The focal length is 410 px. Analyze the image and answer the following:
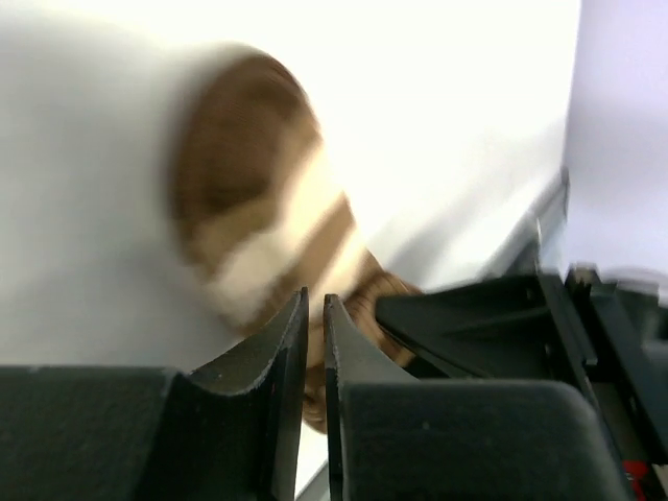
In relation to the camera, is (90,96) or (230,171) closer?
(90,96)

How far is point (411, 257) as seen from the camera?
0.881 feet

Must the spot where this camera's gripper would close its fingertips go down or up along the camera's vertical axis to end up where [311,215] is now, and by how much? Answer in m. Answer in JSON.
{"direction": "up", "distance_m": 0.033}

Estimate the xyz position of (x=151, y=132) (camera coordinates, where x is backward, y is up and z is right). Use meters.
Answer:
(-0.120, 0.036, -0.053)

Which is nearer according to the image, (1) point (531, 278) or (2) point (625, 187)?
(1) point (531, 278)

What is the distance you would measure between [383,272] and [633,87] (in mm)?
516

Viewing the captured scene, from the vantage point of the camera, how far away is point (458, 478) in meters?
0.029

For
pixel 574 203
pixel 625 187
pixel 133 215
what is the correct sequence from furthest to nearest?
pixel 574 203 → pixel 625 187 → pixel 133 215

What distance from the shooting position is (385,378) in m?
0.076

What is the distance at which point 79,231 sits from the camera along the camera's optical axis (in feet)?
0.360

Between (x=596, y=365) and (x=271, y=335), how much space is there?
0.130m

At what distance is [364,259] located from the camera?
0.700ft

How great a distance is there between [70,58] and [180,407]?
100 millimetres

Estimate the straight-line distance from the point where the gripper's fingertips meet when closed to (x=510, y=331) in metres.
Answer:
0.089

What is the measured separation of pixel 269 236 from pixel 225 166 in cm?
3.2

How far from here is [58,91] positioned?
100 millimetres

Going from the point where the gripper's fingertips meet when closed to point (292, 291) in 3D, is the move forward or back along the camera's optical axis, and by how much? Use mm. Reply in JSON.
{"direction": "forward", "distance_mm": 22}

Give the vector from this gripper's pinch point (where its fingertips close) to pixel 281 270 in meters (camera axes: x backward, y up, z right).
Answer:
(-0.012, 0.011, -0.014)

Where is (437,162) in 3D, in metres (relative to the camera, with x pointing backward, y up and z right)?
(-0.272, 0.061, 0.070)

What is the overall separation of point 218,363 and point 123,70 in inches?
3.34

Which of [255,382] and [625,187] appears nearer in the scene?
[255,382]

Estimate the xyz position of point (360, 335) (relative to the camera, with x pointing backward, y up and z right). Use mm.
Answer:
(-102, -21, 7)

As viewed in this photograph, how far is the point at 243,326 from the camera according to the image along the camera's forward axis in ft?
0.517

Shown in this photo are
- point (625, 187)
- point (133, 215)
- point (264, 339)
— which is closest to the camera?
point (264, 339)

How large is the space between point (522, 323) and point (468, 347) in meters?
0.025

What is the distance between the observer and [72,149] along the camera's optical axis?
0.105 m

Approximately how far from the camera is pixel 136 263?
0.124 meters
